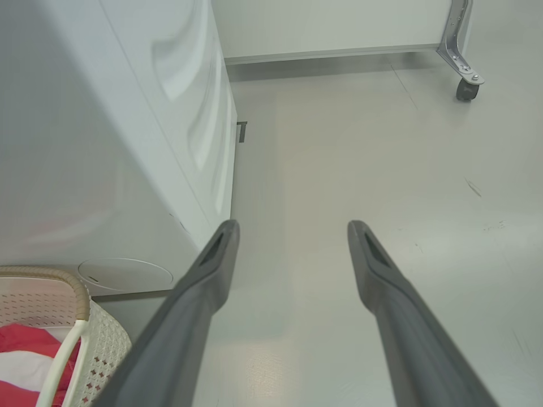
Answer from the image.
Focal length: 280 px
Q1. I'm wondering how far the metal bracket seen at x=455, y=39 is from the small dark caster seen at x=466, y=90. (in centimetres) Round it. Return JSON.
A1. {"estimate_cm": 18}

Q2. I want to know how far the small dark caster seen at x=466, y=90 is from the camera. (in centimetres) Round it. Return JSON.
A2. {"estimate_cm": 69}

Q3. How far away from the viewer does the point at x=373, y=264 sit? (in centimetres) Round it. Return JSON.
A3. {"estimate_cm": 9}

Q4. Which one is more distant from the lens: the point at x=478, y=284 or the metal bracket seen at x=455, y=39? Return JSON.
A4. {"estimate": "metal bracket seen at x=455, y=39"}

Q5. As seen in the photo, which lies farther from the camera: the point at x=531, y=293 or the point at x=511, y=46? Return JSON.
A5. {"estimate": "point at x=511, y=46"}

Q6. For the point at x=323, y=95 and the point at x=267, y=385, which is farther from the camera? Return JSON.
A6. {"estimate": "point at x=323, y=95"}

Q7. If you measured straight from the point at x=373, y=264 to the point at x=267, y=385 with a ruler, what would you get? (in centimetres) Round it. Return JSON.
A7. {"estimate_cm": 34}

